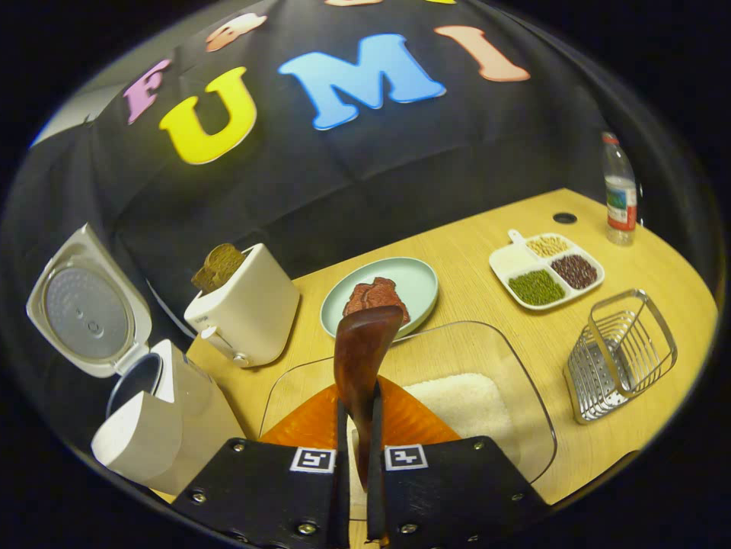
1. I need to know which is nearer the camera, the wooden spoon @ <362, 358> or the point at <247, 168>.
wooden spoon @ <362, 358>
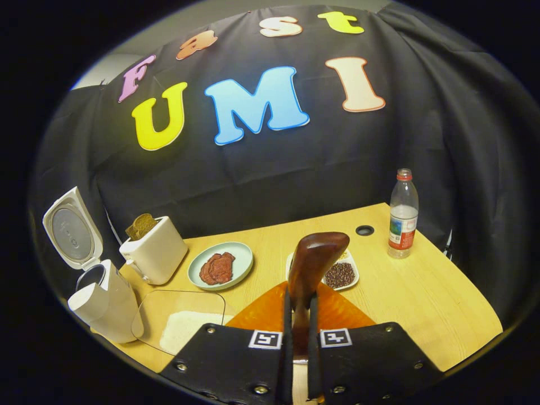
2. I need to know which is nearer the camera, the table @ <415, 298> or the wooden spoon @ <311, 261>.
wooden spoon
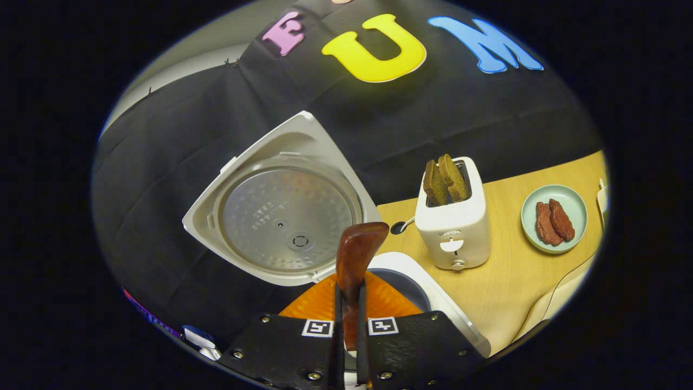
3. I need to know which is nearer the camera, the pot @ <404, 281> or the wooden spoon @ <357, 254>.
wooden spoon
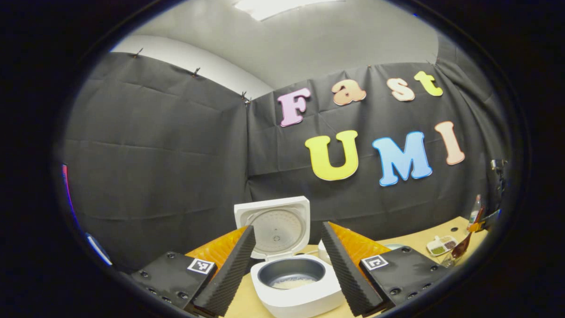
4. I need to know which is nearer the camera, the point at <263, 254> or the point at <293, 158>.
point at <263, 254>
